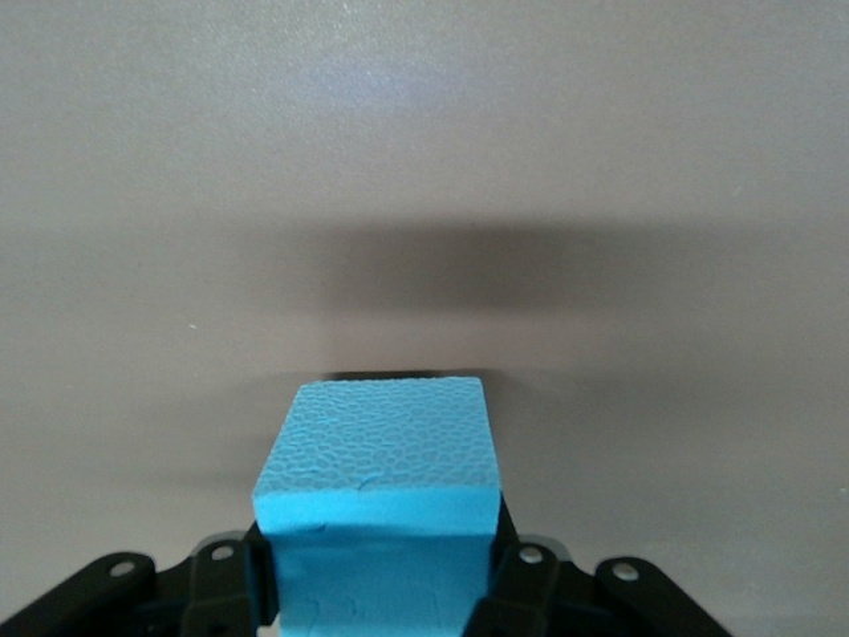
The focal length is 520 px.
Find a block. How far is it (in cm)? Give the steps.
Location: (378, 490)
Endpoints: (255, 506), (498, 506)
Apparent size = 498 − 255 = 243 px
Real size ≈ 5.8 cm
Depth = focal length × real size ÷ apparent size = 520 × 5.8 ÷ 243 = 12.4 cm
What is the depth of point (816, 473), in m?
0.202
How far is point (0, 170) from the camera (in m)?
0.171
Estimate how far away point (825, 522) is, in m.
0.210
